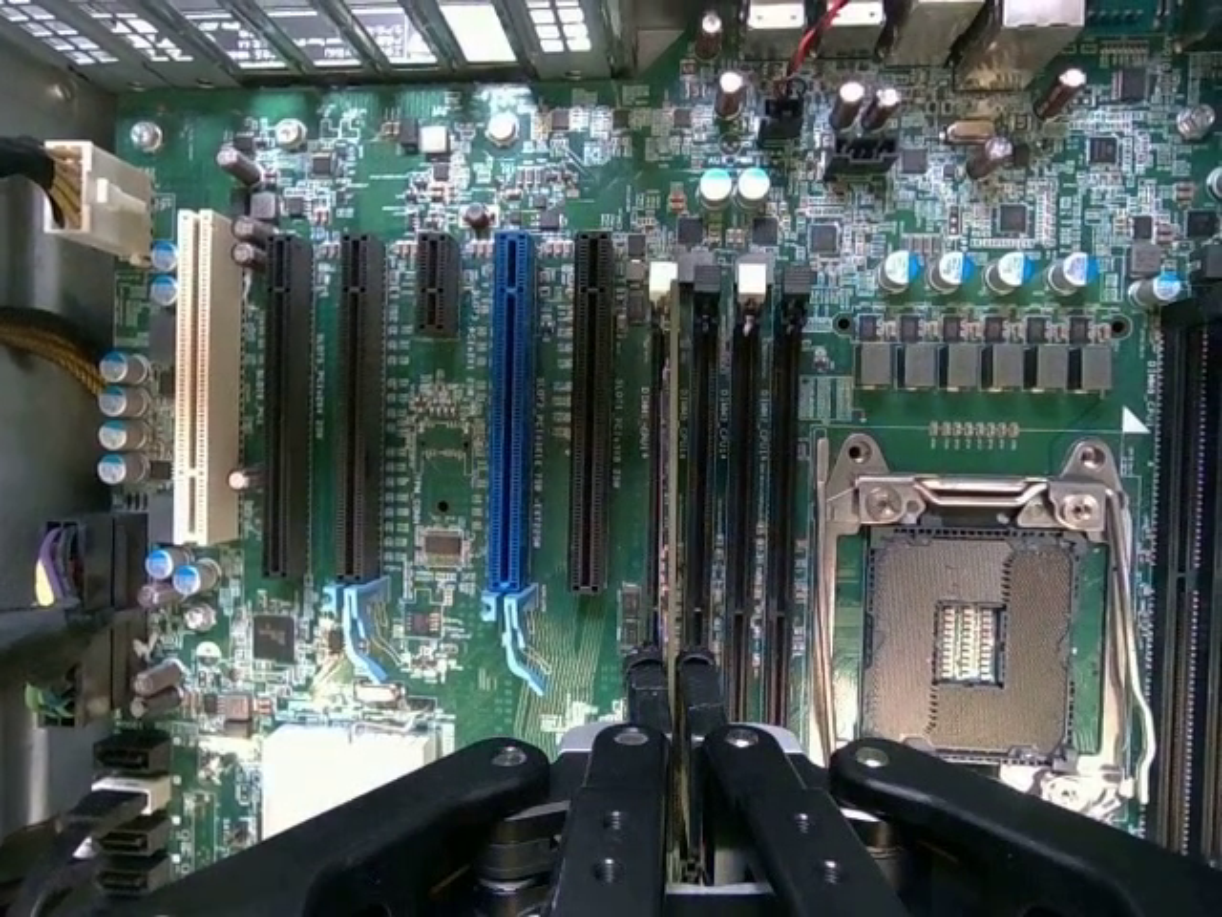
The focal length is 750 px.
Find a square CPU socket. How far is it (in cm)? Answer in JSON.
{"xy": [969, 610], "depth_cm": 18.7}
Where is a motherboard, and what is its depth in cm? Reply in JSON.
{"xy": [749, 362], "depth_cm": 18.8}
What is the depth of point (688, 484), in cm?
19.2
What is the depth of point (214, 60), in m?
0.191
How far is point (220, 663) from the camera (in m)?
0.208
